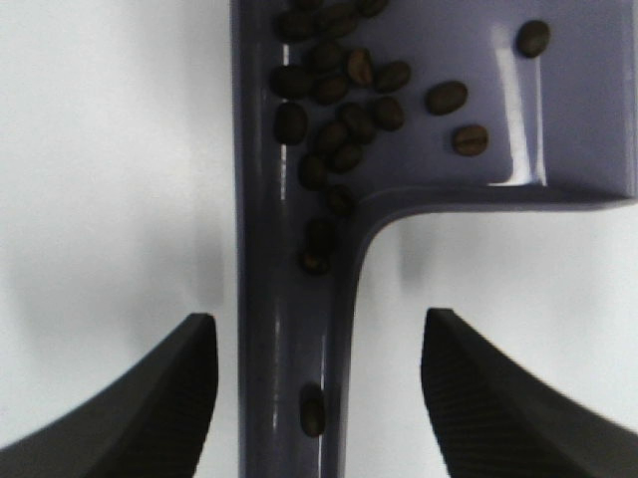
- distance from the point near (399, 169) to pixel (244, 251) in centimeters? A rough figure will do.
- roughly 5 cm
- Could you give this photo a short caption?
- Coffee beans scattered in a narrow-ended tray
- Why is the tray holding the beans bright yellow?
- The tray isn't yellow; it's a dark purplish grey.
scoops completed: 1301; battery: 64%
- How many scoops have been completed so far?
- 1301 scoops
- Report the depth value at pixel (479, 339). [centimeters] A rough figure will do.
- roughly 10 cm
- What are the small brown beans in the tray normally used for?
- They look like roasted coffee beans, which are normally ground and brewed to make coffee.
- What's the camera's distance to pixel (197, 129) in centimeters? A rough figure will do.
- roughly 13 cm
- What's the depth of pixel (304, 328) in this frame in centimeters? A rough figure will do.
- roughly 15 cm
